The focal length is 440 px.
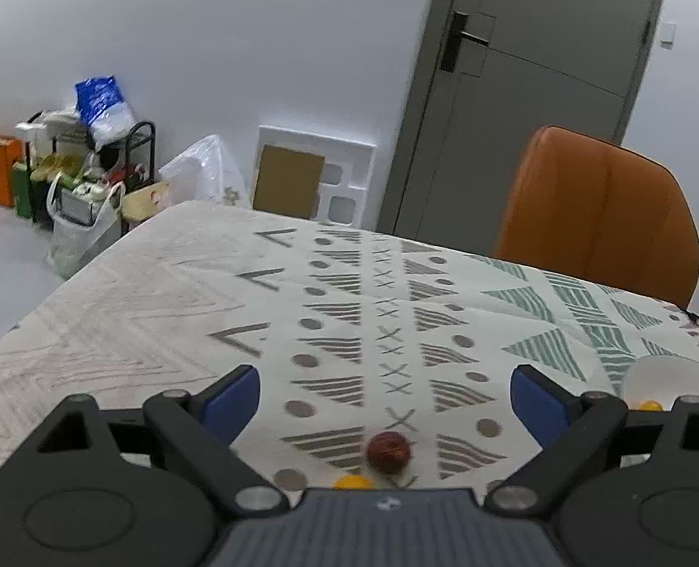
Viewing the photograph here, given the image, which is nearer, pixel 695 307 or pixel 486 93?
pixel 695 307

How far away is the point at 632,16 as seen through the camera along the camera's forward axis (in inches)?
47.36

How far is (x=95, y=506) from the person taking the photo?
0.175 feet

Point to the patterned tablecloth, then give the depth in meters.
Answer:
[156,297], 0.333 meters

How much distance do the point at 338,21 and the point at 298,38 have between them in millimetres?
161

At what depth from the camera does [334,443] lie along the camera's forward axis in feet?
0.797

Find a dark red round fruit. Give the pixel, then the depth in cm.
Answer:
(389, 452), 22.9 cm

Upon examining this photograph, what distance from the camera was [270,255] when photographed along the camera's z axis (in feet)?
1.379

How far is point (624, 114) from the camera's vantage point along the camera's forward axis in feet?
4.609

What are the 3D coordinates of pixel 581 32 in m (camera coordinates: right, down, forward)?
(0.860, -0.953, 1.281)

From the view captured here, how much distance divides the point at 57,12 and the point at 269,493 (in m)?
2.252

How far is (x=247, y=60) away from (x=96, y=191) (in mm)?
749

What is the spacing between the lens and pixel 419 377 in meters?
0.300

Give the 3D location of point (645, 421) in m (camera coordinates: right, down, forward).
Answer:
(0.067, 0.033, 0.081)

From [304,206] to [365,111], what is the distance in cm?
43.7

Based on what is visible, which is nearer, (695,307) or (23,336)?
(23,336)

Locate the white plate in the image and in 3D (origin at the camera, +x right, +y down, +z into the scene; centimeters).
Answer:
[668,377], at (27.7, 8.7, 30.3)

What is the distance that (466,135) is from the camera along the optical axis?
1.551 m

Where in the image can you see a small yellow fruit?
(353, 481)

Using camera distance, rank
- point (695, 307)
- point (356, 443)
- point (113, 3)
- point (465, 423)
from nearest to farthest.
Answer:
point (356, 443) → point (465, 423) → point (695, 307) → point (113, 3)

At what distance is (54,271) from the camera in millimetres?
1456
